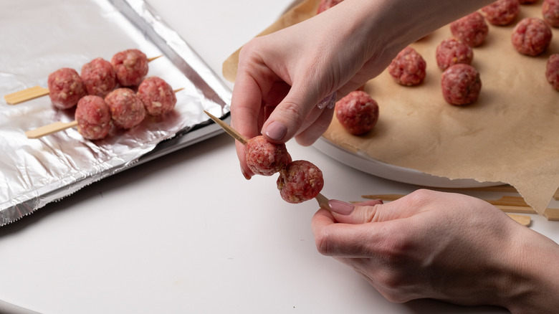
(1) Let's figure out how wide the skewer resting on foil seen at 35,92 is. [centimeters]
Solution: The true width of the skewer resting on foil seen at 35,92 is 1.0 cm.
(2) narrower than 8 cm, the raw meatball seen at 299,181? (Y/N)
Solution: Y
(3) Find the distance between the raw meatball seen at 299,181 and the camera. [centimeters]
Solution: Seen from the camera, the raw meatball seen at 299,181 lies at a depth of 56.8 cm.
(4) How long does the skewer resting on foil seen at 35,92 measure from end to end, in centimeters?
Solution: The true length of the skewer resting on foil seen at 35,92, not its pixel size, is 13.7 cm.
